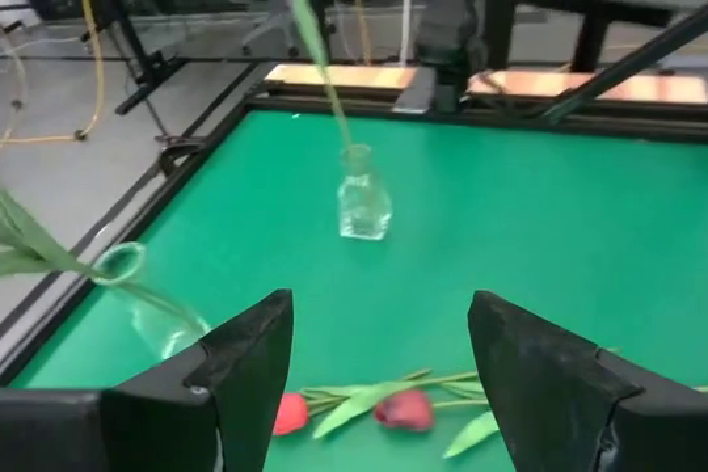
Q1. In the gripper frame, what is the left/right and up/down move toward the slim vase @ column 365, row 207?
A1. 26 mm right, 78 mm down.

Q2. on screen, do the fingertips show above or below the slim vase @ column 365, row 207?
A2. Below.

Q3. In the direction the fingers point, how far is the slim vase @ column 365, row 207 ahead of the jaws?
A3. 382 mm.

